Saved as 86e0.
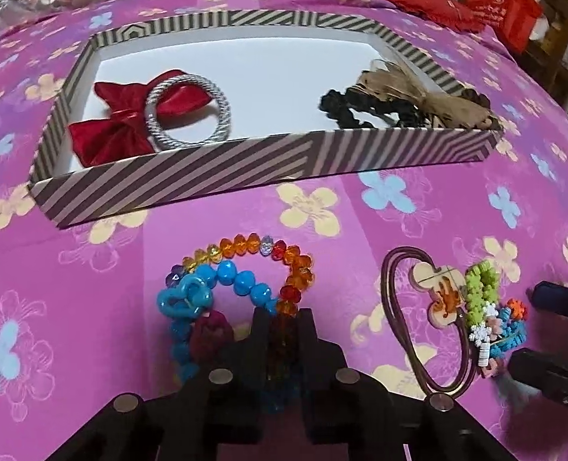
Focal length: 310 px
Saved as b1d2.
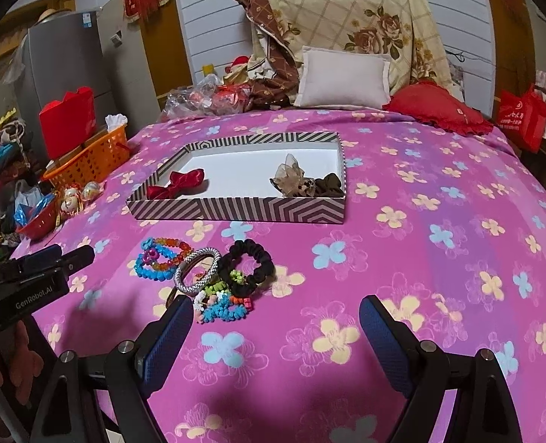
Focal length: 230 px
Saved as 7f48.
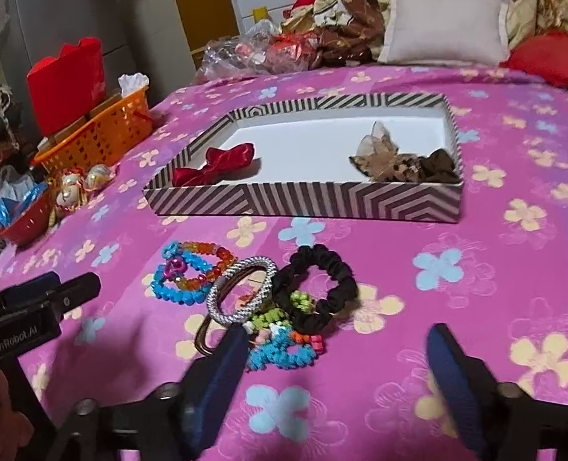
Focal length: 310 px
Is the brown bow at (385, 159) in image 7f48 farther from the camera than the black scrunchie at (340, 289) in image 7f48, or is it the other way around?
the brown bow

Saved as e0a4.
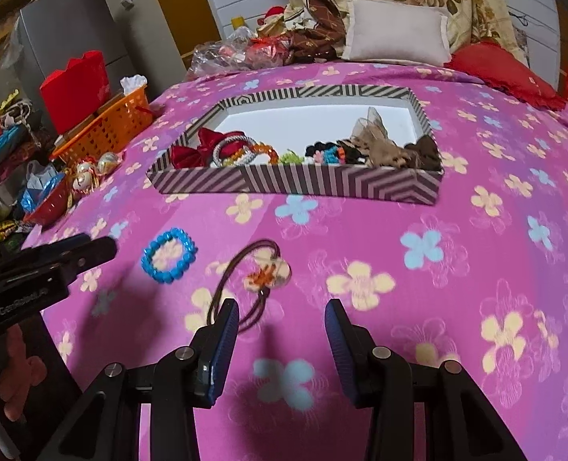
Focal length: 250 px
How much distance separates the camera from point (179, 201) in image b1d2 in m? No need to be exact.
about 0.29 m

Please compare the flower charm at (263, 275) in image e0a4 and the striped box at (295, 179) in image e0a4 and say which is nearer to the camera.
the flower charm

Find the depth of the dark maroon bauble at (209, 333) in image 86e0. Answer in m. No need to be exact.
about 0.11 m

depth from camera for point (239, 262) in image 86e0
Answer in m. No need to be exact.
about 0.14 m

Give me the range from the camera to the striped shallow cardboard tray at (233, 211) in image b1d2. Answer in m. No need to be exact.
about 0.28 m

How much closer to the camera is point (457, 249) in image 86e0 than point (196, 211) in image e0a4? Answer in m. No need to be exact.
0.09 m

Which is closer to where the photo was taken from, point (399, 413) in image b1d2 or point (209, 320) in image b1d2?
point (399, 413) in image b1d2

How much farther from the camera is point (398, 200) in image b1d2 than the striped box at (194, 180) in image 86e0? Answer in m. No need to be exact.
0.14 m

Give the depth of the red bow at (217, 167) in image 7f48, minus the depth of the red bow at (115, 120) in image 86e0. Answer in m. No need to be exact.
0.20 m

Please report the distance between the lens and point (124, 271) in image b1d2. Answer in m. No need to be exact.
about 0.25 m

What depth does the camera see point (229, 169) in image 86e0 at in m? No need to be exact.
about 0.15 m

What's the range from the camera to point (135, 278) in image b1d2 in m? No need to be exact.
about 0.24 m

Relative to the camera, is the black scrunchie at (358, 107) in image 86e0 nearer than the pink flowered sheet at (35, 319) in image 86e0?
no

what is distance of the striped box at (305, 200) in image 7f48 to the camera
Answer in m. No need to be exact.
about 0.25 m

